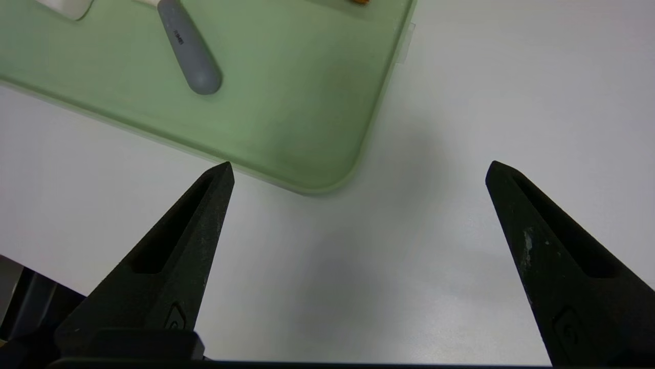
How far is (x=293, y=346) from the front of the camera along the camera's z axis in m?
0.237

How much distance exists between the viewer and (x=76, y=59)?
28.7 cm

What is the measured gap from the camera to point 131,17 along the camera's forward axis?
28.0cm

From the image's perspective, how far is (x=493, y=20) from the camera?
22.9 cm

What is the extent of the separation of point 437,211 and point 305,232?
9.3 cm

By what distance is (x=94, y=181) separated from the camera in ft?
0.907

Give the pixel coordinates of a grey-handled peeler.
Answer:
(188,48)

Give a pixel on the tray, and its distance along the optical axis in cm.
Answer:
(287, 102), 24.9 cm

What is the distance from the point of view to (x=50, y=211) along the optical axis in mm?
282

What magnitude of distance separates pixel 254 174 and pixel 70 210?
0.168 m

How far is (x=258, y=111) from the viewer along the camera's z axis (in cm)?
25.3

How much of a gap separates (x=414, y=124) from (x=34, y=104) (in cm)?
33.0

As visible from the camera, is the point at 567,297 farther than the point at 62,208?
No

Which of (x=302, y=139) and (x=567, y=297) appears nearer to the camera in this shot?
(x=567, y=297)

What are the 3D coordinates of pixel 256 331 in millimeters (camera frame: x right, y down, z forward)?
(-54, 106, 243)

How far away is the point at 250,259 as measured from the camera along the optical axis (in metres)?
0.247

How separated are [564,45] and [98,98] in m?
0.359

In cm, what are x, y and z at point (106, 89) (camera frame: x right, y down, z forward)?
(-19.0, -8.2, 27.9)
